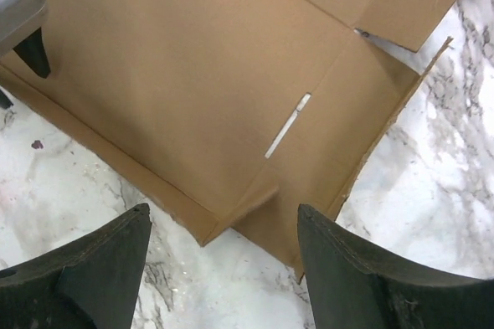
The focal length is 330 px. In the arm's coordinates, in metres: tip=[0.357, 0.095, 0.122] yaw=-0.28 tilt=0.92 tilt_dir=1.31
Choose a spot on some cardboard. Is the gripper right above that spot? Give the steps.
Cardboard: at (185, 66)
Going straight down, the gripper lands at: (231, 201)
Error right in the image ≈ -0.036 m
Error up in the image ≈ 0.107 m
Image right, in the arm's axes = (cos(yaw), sin(yaw)) = (cos(-0.28), sin(-0.28)) = (0.961, -0.276)
Image up, in the arm's axes = (-sin(yaw), cos(yaw)) = (0.276, 0.961)
Move = error right × image right + error up × image up = -0.036 × (0.961, -0.276) + 0.107 × (0.276, 0.961) = (-0.005, 0.113) m
New position = tip + move = (0.357, 0.095) + (-0.005, 0.113) = (0.352, 0.208) m
Length of the move = √((-0.005)² + 0.113²) = 0.113 m
Lined up (within 0.02 m)? 0.113 ≥ 0.02, so no
